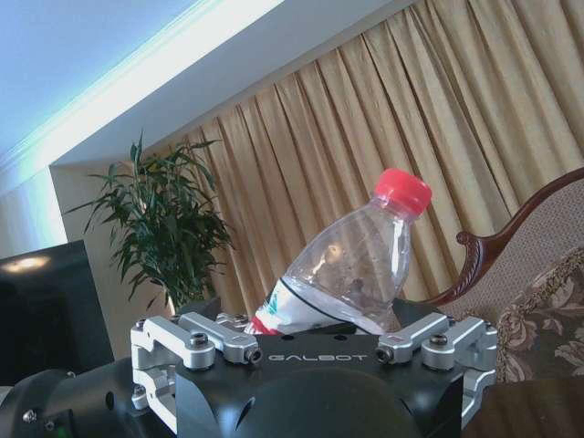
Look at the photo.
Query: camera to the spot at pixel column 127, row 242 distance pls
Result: 2173 millimetres.
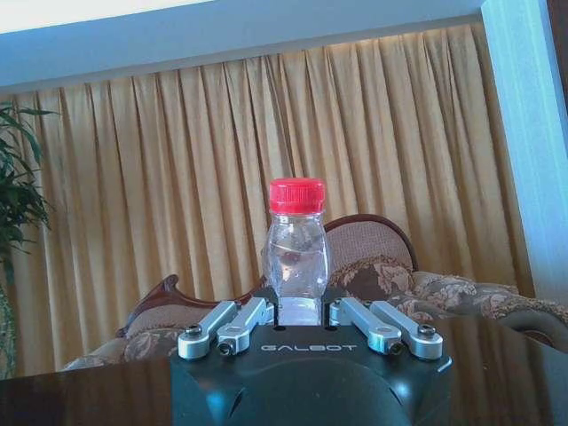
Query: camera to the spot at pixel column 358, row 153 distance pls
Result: 2513 millimetres.
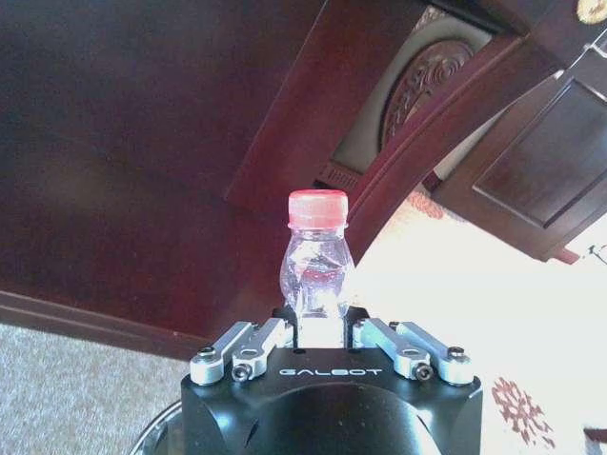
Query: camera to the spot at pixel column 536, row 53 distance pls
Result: 386 millimetres.
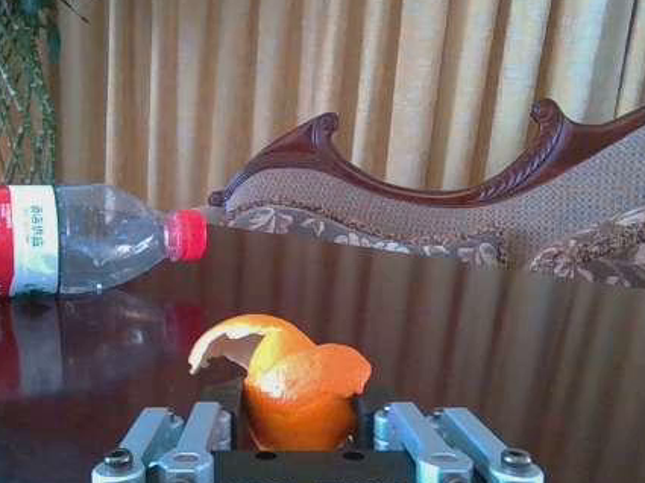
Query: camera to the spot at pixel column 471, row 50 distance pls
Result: 2051 millimetres.
